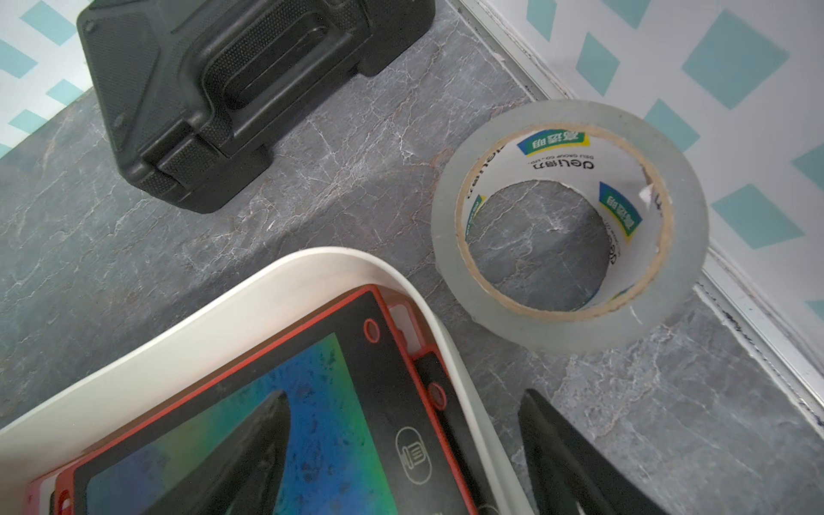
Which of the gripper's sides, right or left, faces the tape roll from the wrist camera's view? Right.
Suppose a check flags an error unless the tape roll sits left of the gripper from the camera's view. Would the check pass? No.
